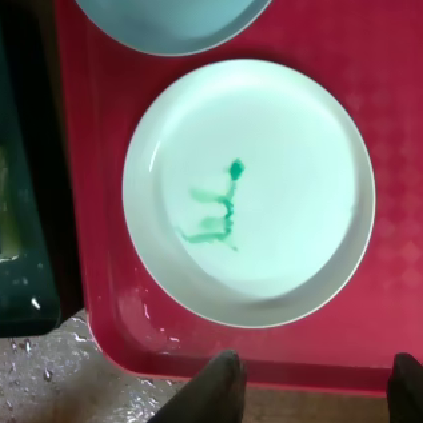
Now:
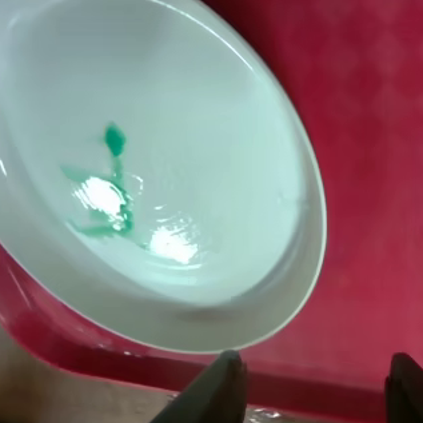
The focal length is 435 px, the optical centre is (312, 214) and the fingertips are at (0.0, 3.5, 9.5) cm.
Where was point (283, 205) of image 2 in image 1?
[342, 212]
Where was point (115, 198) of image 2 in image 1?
[222, 211]
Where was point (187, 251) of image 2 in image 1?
[264, 251]
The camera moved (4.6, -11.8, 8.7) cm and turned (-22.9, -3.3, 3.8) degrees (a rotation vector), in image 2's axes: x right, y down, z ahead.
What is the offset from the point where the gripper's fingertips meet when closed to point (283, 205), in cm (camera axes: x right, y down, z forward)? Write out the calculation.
Same point in image 1: (342, 212)
Lens distortion: small
Without the rotation = (342, 212) rotated by (22.9, 3.3, -3.8) degrees = (365, 24)
Disparity in y = 24 − 205 = -181 px
Pixels from centre = 24 − 214 = -190 px
Depth = (focal length × move down − pixels from centre × move ahead) ÷ disparity = (435 × (-11.8) − (-190) × 8.7) ÷ (-181) = (-5133 − (-1653)) ÷ (-181) = -3480 ÷ (-181) = 19.2 cm
Right of the camera = (x − centre x) × depth ÷ focal length = (283 − 312) × 19.2 ÷ 435 = -1.3 cm
Down from the camera = (y − centre y) × depth ÷ focal length = (205 − 214) × 19.2 ÷ 435 = -0.4 cm
Offset = (right, down, depth) − fingertips = (-1.3, -0.4, 19.2) − (0.0, 3.5, 9.5) = (-1.3, -3.9, 9.7) cm
Is that point where the fingertips would close? no
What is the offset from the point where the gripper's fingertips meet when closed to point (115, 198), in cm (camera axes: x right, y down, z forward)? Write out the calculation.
Same point in image 1: (222, 211)
Lens distortion: small
Without the rotation = (222, 211) rotated by (22.9, 3.3, -3.8) degrees = (236, 34)
Disparity in y = 34 − 198 = -164 px
Pixels from centre = 34 − 214 = -180 px
Depth = (focal length × move down − pixels from centre × move ahead) ÷ disparity = (435 × (-11.8) − (-180) × 8.7) ÷ (-164) = (-5133 − (-1566)) ÷ (-164) = -3567 ÷ (-164) = 21.8 cm
Right of the camera = (x − centre x) × depth ÷ focal length = (115 − 312) × 21.8 ÷ 435 = -9.9 cm
Down from the camera = (y − centre y) × depth ÷ focal length = (198 − 214) × 21.8 ÷ 435 = -0.8 cm
Offset = (right, down, depth) − fingertips = (-9.9, -0.8, 21.8) − (0.0, 3.5, 9.5) = (-9.9, -4.3, 12.3) cm
Is that point where the fingertips would close? no
